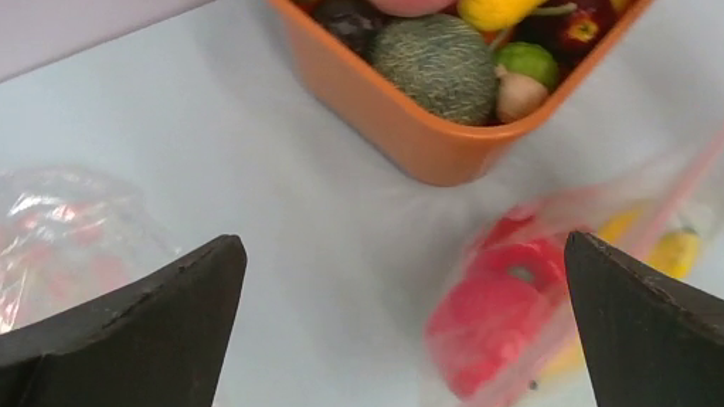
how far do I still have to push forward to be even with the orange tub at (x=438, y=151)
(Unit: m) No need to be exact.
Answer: 0.20 m or so.
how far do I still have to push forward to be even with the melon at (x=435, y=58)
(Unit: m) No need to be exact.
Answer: 0.25 m or so.
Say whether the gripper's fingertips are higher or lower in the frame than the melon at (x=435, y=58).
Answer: The gripper's fingertips are lower in the frame.
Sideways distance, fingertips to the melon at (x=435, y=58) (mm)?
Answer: 25 mm to the right, approximately.
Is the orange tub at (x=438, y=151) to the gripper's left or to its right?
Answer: Right!
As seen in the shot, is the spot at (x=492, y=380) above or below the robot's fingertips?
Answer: In the shot, the spot at (x=492, y=380) is below the robot's fingertips.
